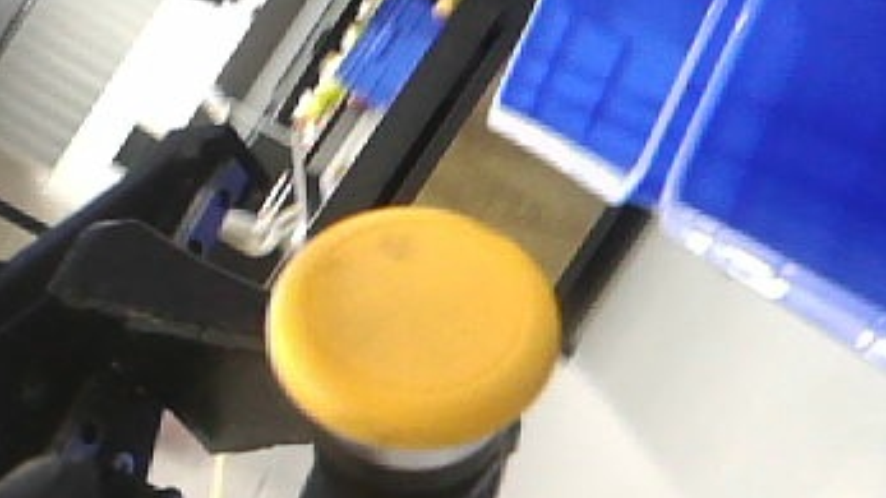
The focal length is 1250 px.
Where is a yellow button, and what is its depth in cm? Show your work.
Location: (414, 323)
Edges: (269, 328), (557, 328)
Size in pixels = 557 − 269 = 288 px
True size ≈ 3.7 cm
Distance from the camera = focal length × true size / size in pixels = 1250 × 3.7 / 288 = 16.1 cm
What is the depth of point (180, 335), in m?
0.221
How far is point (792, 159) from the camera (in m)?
0.576
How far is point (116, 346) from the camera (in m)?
0.242
